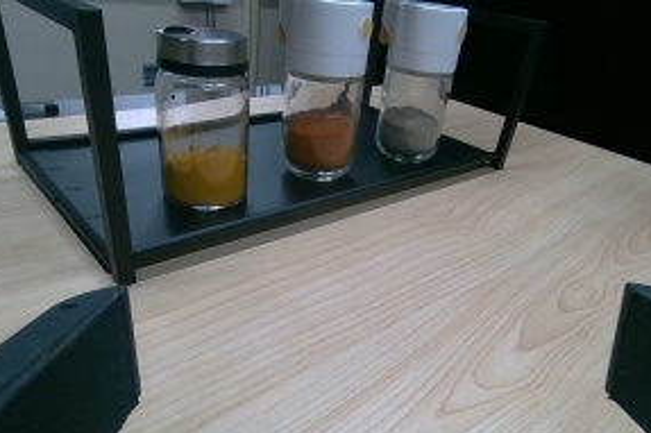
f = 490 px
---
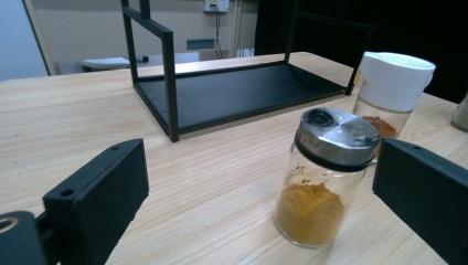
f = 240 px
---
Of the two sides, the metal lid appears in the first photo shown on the left.
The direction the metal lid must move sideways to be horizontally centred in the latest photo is left.
